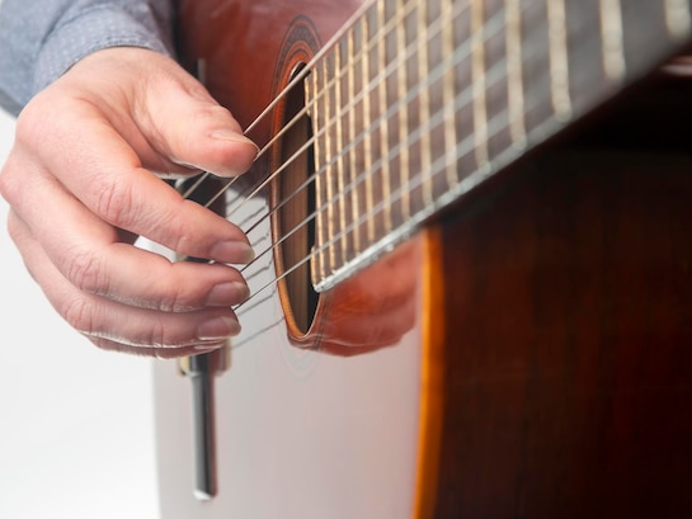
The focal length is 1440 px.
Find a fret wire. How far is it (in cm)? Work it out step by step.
Pixel: (366, 119)
Edge pixels: (363, 18), (371, 239)
Apparent span = √((371 - 363)² + (239 - 18)²) = 221 px
Actual span ≈ 5.5 cm
Depth = focal length × actual span / apparent span = 1440 × 5.5 / 221 = 35.8 cm
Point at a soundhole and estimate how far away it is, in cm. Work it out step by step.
Pixel: (295, 210)
Edge pixels: (292, 75), (297, 334)
Apparent span = √((297 - 292)² + (334 - 75)²) = 259 px
Actual span ≈ 8.1 cm
Depth = focal length × actual span / apparent span = 1440 × 8.1 / 259 = 45.0 cm
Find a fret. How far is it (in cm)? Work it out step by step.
Pixel: (366, 105)
Edge pixels: (368, 12), (371, 240)
Apparent span = √((371 - 368)² + (240 - 12)²) = 228 px
Actual span ≈ 5.7 cm
Depth = focal length × actual span / apparent span = 1440 × 5.7 / 228 = 36.0 cm
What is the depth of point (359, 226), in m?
0.366
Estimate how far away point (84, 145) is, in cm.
45.1
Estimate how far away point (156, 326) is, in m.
0.471
